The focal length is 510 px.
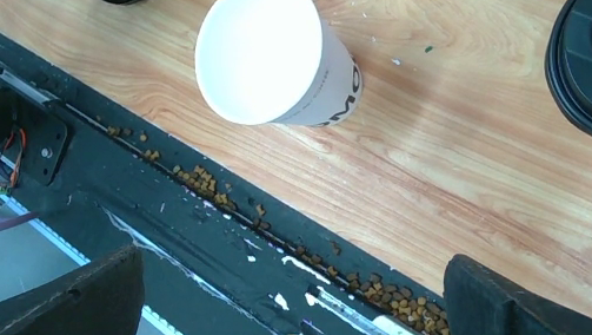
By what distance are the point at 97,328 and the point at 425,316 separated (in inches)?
11.95

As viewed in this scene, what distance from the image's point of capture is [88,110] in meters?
0.53

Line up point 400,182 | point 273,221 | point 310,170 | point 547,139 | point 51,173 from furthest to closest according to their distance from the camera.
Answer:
point 51,173 → point 273,221 → point 310,170 → point 400,182 → point 547,139

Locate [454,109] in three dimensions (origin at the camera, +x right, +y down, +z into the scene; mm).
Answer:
(114, -41, 359)

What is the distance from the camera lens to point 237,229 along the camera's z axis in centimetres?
43.6

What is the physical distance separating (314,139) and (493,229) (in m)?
0.15

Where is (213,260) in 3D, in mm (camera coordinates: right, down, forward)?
(-72, 82, 444)

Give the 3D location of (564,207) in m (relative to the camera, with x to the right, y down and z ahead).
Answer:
(0.176, 0.026, 0.324)

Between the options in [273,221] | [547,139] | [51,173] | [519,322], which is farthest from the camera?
[51,173]

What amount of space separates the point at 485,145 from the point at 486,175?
0.02 metres

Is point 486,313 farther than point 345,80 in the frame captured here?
No

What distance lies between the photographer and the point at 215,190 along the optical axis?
1.544ft

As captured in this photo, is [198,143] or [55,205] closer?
[198,143]

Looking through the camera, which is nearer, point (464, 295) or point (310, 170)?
point (464, 295)

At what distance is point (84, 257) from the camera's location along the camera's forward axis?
510 millimetres

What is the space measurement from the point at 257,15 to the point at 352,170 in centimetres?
14.1

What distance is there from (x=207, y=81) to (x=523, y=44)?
0.21 meters

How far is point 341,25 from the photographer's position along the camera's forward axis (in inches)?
15.84

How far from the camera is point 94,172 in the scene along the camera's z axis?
1.682 feet

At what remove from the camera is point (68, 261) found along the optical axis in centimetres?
52.0

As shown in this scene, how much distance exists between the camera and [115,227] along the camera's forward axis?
492 mm

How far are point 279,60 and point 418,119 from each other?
0.409ft

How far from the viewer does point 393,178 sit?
1.235 feet
